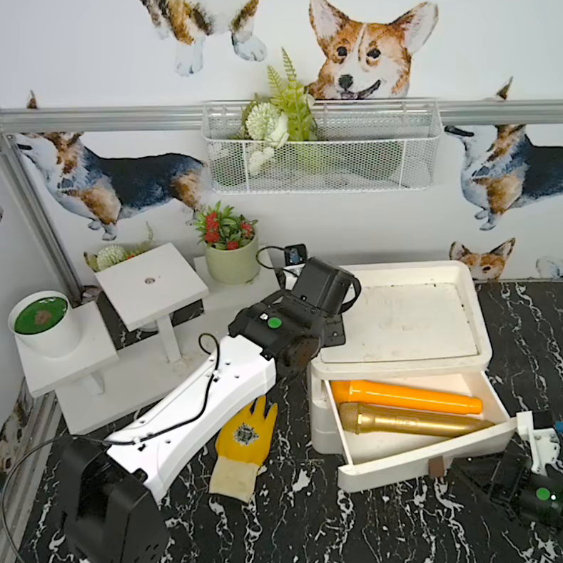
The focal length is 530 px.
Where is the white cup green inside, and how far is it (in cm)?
(46, 321), 86.9 cm
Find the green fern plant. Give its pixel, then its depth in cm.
(287, 113), 82.4 cm
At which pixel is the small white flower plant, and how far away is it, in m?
(108, 255), 1.069 m
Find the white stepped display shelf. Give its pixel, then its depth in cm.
(87, 382), 100.5 cm
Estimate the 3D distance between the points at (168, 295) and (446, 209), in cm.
61.8
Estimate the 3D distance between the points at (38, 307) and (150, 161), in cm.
35.6
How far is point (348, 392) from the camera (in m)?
0.81
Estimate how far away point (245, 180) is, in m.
0.91
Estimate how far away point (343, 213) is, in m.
1.13
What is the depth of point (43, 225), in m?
1.09
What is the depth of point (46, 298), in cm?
90.4
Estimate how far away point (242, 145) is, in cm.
85.5
